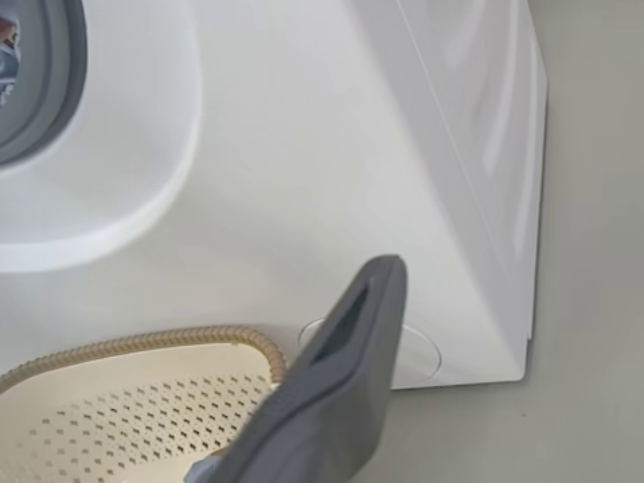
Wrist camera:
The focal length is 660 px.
[request] Check if pixel (496, 339) is closer to camera than pixel (172, 39). (yes/no)
[reply] No.
[request] From where this photo was taken, how far away is pixel (128, 482), in centimeters? Answer in a sentence.
[reply] The camera's distance to pixel (128, 482) comes out to 62.1 cm.
[request] What's the range from the camera to pixel (405, 179), in centimeters? Answer in a sentence.
[reply] In camera coordinates, pixel (405, 179) has a depth of 35.4 cm.
[request] Of pixel (187, 191) and pixel (291, 427), which sits deeper in the scene? Answer in a sentence.
[reply] Comparing pixel (187, 191) with pixel (291, 427), the object at greater depth is pixel (187, 191).
[request] Camera-to-pixel (526, 441) range, in centimeters? Answer in a sentence.
[reply] Pixel (526, 441) appears at a camera distance of 47.0 cm.
